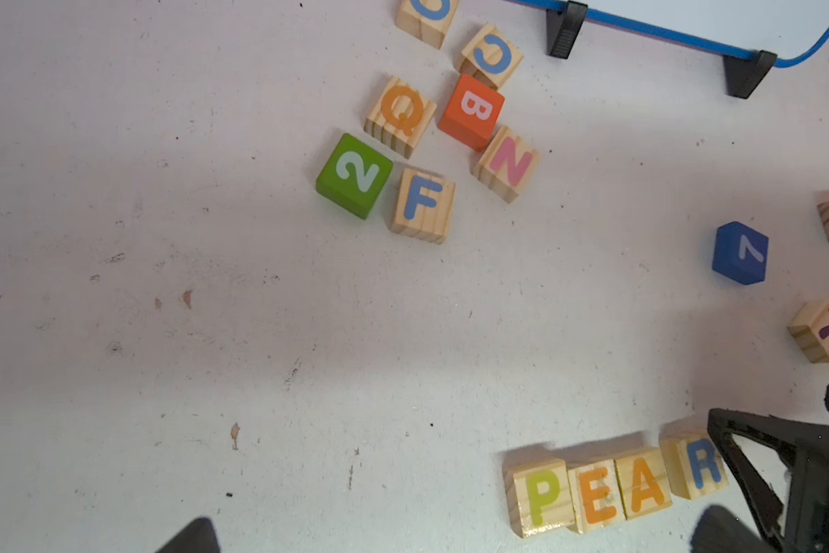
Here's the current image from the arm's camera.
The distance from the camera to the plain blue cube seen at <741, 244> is 0.30 m.
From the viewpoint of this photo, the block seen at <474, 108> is 0.26 m away.
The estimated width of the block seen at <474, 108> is 0.03 m.
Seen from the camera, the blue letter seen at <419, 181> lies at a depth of 0.24 m.
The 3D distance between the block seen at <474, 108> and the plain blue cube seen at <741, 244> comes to 0.19 m.
